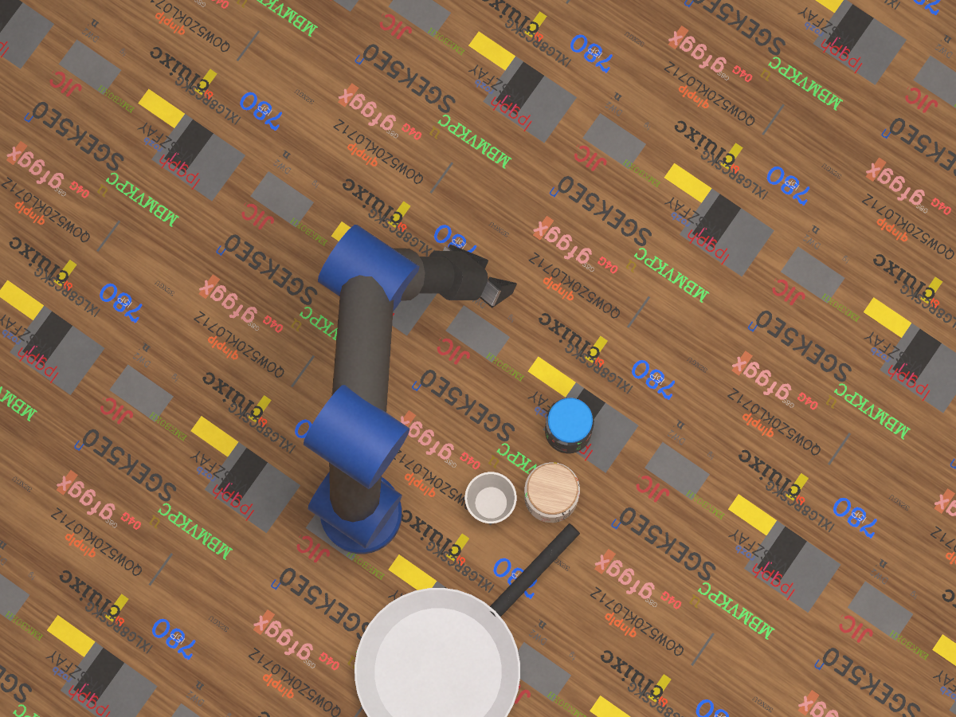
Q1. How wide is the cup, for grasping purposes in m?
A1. 0.07 m

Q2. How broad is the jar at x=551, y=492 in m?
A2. 0.08 m

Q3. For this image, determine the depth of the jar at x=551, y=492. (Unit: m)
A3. 3.64 m

